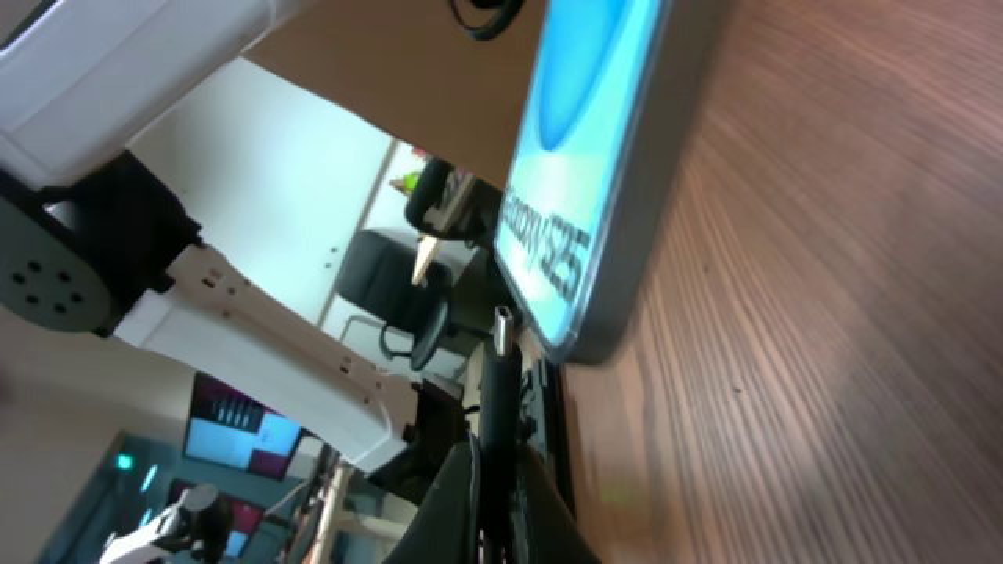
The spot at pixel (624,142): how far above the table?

about 22.9 centimeters

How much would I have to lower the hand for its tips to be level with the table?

about 21.0 centimeters

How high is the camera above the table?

about 25.1 centimeters

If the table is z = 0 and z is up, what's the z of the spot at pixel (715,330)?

about 0.0 centimeters

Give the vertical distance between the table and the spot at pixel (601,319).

about 22.3 centimeters

